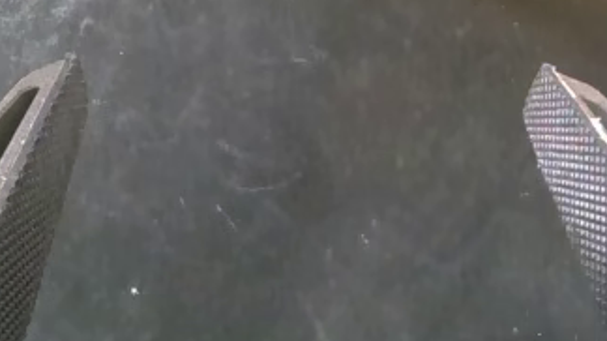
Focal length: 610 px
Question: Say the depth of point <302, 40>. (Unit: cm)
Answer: It's roughly 27 cm from the lens.

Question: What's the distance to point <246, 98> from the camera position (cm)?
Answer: I'd say 27 cm.

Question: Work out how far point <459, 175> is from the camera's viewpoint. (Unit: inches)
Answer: 10 in, roughly.

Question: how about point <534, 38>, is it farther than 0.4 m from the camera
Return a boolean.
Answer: false

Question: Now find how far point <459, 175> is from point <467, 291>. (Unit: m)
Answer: Around 0.05 m.

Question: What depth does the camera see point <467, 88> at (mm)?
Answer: Point <467, 88> sits about 259 mm away.

